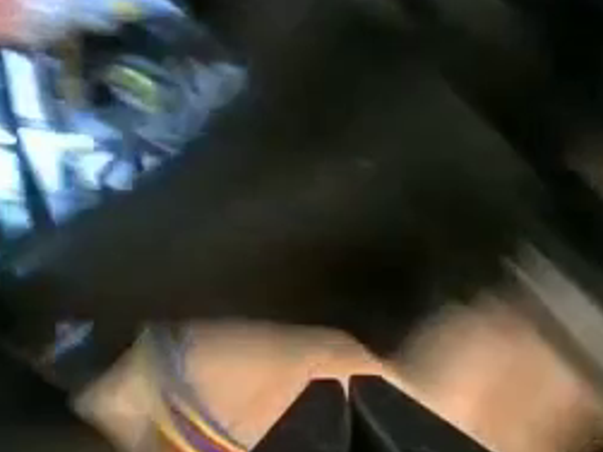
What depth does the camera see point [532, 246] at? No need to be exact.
13 cm
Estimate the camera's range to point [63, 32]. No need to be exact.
227 cm
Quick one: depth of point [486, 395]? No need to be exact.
50 cm
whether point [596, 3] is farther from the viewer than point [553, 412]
No
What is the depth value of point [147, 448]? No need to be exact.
45 cm
